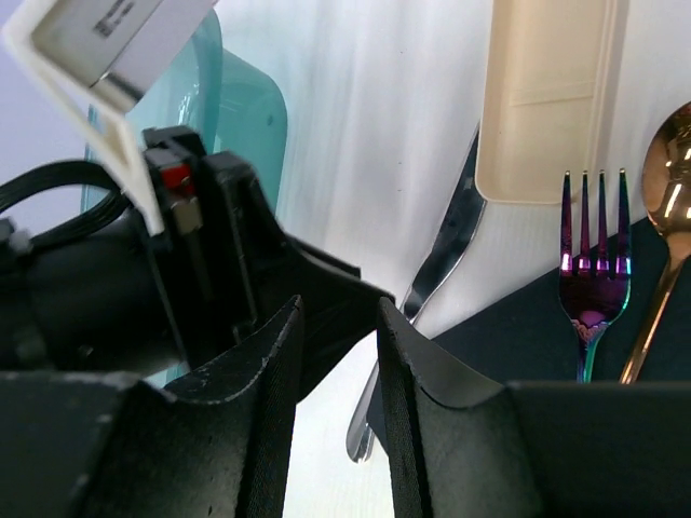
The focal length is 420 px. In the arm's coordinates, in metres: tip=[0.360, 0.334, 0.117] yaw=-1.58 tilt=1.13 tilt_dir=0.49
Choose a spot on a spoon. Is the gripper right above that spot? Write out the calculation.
Spoon: at (667, 159)
Spot straight below the gripper: (477, 300)
Gap right in the image ≈ 0.085 m
Gap up in the image ≈ 0.054 m
Image right, in the arm's axes = (cos(yaw), sin(yaw)) = (cos(-1.58), sin(-1.58)) = (-0.009, -1.000)
Image up, in the arm's axes = (-sin(yaw), cos(yaw)) = (1.000, -0.009)
Move = gap right · image right + gap up · image up = 0.085 · (-0.009, -1.000) + 0.054 · (1.000, -0.009) = (0.053, -0.085) m
Target = tip + move = (0.360, 0.334) + (0.053, -0.085) = (0.413, 0.249) m
Distance to move = √(0.053² + (-0.085)²) = 0.100 m
Lined up (within 0.02 m)? 0.100 ≥ 0.02, so no
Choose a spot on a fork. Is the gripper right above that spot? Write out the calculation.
Fork: at (594, 288)
Spot straight below the gripper: (477, 300)
Gap right in the image ≈ 0.056 m
Gap up in the image ≈ 0.008 m
Image right, in the arm's axes = (cos(yaw), sin(yaw)) = (cos(-1.58), sin(-1.58)) = (-0.009, -1.000)
Image up, in the arm's axes = (-sin(yaw), cos(yaw)) = (1.000, -0.009)
Move = gap right · image right + gap up · image up = 0.056 · (-0.009, -1.000) + 0.008 · (1.000, -0.009) = (0.007, -0.056) m
Target = tip + move = (0.360, 0.334) + (0.007, -0.056) = (0.367, 0.278) m
Distance to move = √(0.007² + (-0.056)²) = 0.056 m
Lined up (within 0.02 m)? 0.056 ≥ 0.02, so no
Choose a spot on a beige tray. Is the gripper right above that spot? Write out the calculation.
Beige tray: at (555, 49)
Spot straight below the gripper: (477, 300)
Gap right in the image ≈ 0.043 m
Gap up in the image ≈ 0.116 m
Image right, in the arm's axes = (cos(yaw), sin(yaw)) = (cos(-1.58), sin(-1.58)) = (-0.009, -1.000)
Image up, in the arm's axes = (-sin(yaw), cos(yaw)) = (1.000, -0.009)
Move = gap right · image right + gap up · image up = 0.043 · (-0.009, -1.000) + 0.116 · (1.000, -0.009) = (0.116, -0.044) m
Target = tip + move = (0.360, 0.334) + (0.116, -0.044) = (0.476, 0.290) m
Distance to move = √(0.116² + (-0.044)²) = 0.124 m
Lined up (within 0.02 m)? 0.124 ≥ 0.02, so no
